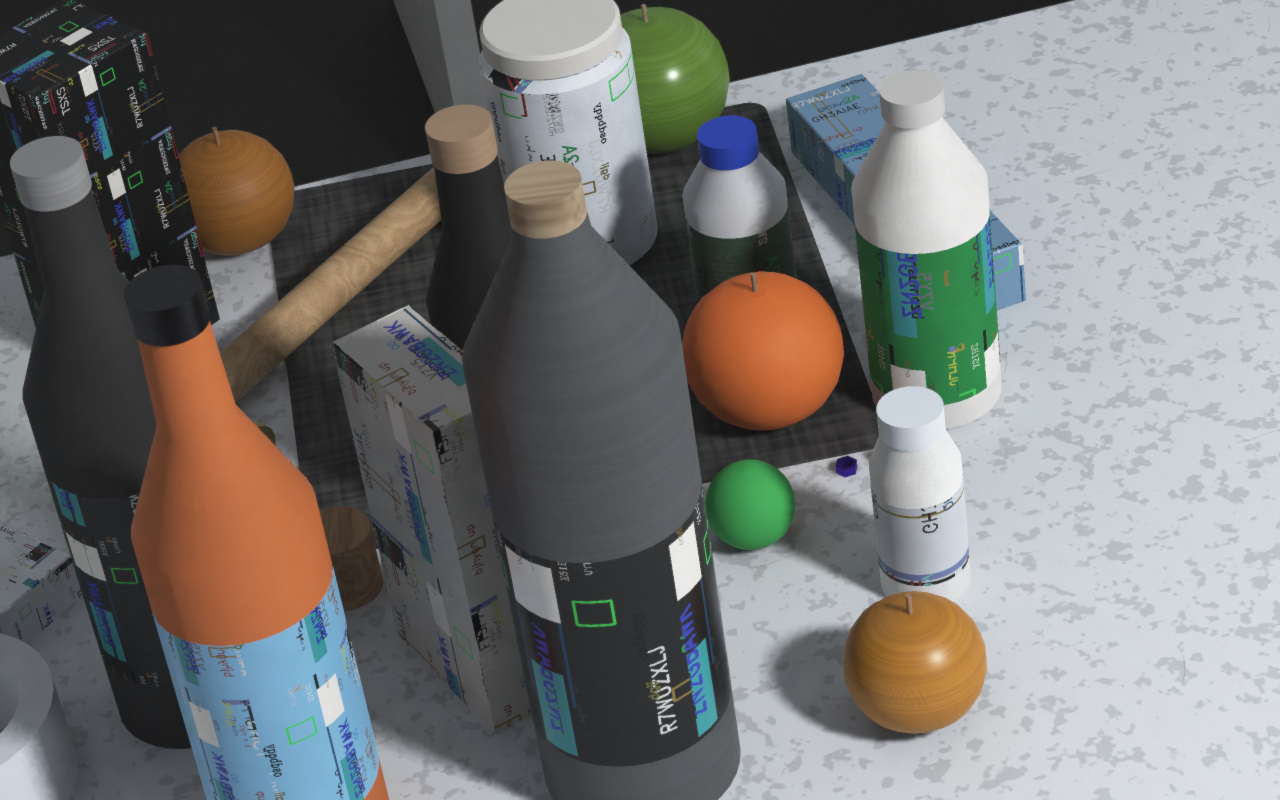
The range from the camera to point (481,90) is 3.0 metres.
The range from the camera to the bottle at (240,577) is 1.3 metres.
The range from the camera to the nut at (844,469) is 1.5 metres.
The range from the camera to point (618,83) is 1.6 metres.
The range from the camera to point (556,783) is 1.4 metres.
The range from the camera to point (583,747) is 1.4 metres.
In camera coordinates, point (1113,258) has a depth of 1.7 metres.
